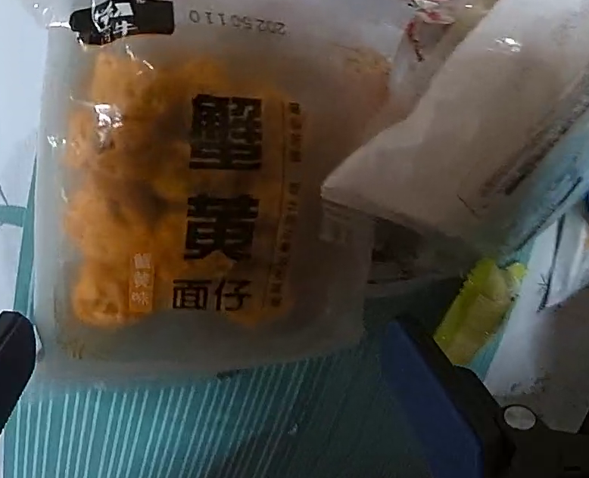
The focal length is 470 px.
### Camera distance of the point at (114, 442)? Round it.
16 centimetres

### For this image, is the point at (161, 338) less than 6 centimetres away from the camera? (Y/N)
N

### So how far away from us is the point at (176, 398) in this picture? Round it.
16 centimetres

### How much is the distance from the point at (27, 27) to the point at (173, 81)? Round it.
6 centimetres

